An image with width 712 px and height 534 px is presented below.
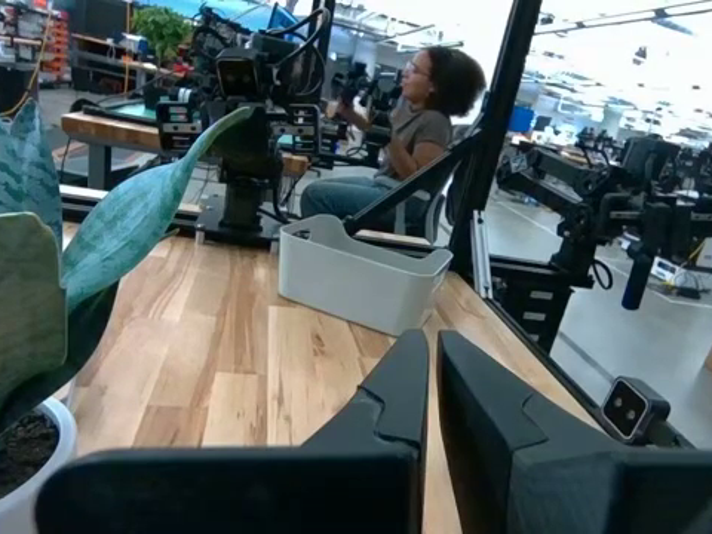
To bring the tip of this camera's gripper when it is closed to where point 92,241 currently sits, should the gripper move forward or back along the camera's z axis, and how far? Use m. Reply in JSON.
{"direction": "forward", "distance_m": 0.118}

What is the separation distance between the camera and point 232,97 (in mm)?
567

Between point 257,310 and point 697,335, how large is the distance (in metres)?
3.882

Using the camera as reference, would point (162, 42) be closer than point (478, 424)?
No

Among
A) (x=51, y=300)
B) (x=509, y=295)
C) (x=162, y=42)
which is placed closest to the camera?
(x=51, y=300)

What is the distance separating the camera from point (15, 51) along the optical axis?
4.515 metres

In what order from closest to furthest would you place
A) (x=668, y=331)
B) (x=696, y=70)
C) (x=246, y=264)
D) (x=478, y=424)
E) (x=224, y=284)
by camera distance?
1. (x=478, y=424)
2. (x=224, y=284)
3. (x=246, y=264)
4. (x=668, y=331)
5. (x=696, y=70)

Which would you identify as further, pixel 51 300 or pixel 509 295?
pixel 509 295

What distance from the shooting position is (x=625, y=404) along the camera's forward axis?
48.0 centimetres

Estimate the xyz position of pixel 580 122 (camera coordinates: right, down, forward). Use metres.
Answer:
(2.241, -1.444, 4.603)

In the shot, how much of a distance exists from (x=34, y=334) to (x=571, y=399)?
0.478 m

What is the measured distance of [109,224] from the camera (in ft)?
0.744

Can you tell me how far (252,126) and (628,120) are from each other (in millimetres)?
4871

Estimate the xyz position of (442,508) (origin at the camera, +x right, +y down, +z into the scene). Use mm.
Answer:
(62, 172, 336)

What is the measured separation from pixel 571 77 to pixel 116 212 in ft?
17.045

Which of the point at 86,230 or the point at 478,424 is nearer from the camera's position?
the point at 478,424

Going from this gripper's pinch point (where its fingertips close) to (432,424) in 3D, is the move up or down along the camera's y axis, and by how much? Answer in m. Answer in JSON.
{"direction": "down", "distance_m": 0.122}

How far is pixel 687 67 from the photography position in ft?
13.367

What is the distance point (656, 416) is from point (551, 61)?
4.981 metres

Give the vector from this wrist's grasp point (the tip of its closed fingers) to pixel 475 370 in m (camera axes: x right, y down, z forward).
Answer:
(0.000, -0.002, -0.027)

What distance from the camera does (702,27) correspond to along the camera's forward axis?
3959 mm

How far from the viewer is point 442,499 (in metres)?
0.345

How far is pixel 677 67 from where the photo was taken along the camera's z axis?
411.0cm

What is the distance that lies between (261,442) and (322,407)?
0.224 ft

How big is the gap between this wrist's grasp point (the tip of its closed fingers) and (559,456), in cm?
5.4

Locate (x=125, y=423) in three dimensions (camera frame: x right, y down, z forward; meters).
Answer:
(-0.169, 0.116, 0.368)

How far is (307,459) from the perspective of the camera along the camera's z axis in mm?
35
